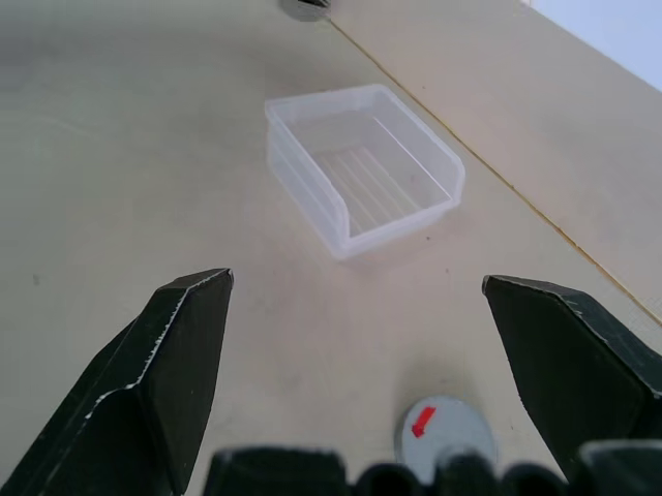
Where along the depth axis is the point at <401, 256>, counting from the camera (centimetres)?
26.2 cm
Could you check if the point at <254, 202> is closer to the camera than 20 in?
Yes
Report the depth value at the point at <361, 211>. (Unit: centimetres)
28.0 cm
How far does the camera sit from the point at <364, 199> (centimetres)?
28.8 cm
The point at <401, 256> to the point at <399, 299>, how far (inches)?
1.3 in
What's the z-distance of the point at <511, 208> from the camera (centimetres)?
32.1 cm
